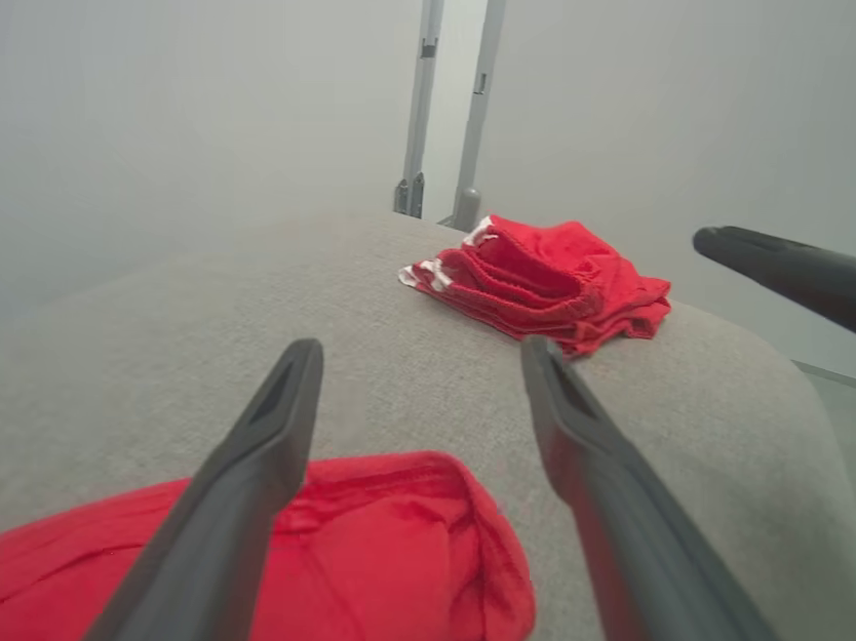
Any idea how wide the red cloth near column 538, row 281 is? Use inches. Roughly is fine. 6
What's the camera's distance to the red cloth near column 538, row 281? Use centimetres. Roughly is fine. 34
